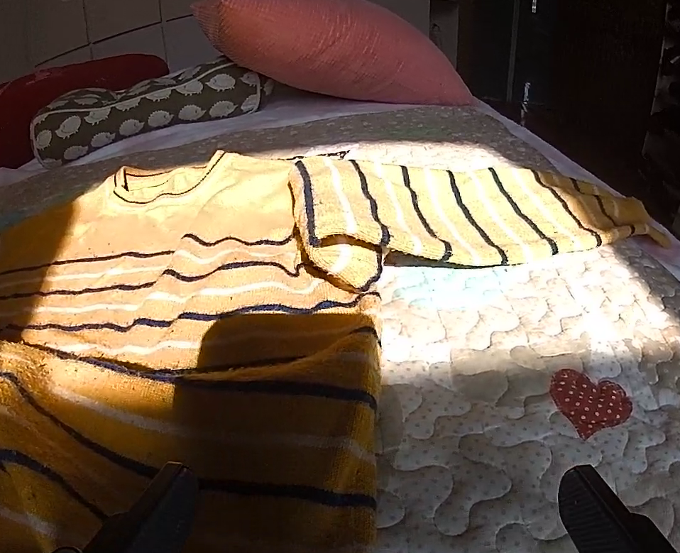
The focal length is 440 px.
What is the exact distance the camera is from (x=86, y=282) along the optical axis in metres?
0.293

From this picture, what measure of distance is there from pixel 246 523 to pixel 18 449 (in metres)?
0.094

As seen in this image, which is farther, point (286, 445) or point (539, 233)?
point (539, 233)

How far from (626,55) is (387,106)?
206.7 cm

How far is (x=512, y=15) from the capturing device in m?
2.540

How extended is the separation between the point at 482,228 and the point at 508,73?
10.236 ft

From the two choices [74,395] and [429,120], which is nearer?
[74,395]

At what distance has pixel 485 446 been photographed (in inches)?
6.67

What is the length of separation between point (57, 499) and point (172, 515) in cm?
6.7

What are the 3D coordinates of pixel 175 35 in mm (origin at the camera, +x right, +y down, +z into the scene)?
(-827, -1218, 1821)

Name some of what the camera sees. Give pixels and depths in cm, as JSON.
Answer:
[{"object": "quilt", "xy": [528, 434], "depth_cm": 17.2}]

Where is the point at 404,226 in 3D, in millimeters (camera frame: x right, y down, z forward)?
(40, -32, 269)

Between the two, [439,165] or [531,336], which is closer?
[531,336]

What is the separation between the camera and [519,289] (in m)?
0.252

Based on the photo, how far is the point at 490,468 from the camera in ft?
0.525

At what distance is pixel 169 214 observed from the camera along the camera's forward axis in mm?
365

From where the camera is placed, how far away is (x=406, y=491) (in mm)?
155

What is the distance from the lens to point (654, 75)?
1593 mm
